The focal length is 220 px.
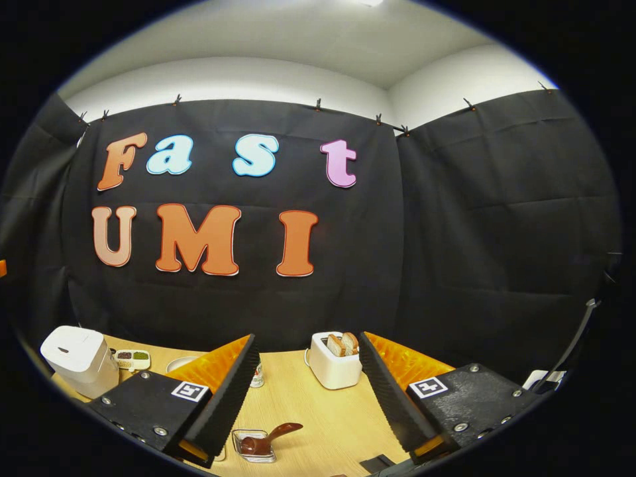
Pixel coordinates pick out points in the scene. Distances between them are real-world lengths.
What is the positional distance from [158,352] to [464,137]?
1763 millimetres

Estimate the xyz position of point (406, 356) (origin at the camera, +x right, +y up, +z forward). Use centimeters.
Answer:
(5.5, -8.0, 10.2)

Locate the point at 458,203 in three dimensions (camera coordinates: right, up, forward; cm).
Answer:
(65.4, 18.8, 82.1)

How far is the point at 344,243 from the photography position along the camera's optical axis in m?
0.945

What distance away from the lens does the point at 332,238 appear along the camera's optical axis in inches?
36.46

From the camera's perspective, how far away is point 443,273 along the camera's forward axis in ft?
2.770

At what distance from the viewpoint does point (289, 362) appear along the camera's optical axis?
0.662 m

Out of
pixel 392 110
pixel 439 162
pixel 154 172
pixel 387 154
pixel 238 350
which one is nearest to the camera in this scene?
pixel 238 350

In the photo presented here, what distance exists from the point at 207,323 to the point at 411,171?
1.343 metres

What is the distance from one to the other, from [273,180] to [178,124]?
598mm

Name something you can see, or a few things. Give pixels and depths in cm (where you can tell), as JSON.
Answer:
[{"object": "seasoning tray", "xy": [132, 360]}, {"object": "white toaster", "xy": [334, 363], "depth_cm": 48.1}, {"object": "dark wooden spoon", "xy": [271, 437]}, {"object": "small tin", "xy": [258, 377]}, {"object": "table", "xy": [310, 411]}]

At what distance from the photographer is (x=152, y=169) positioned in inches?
26.50

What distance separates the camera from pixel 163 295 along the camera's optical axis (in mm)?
684

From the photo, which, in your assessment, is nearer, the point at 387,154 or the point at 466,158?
the point at 466,158

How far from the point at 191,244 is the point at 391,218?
942 millimetres

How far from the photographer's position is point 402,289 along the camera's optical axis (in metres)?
1.030

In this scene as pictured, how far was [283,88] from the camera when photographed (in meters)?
1.084

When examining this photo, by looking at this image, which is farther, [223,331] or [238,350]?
[223,331]
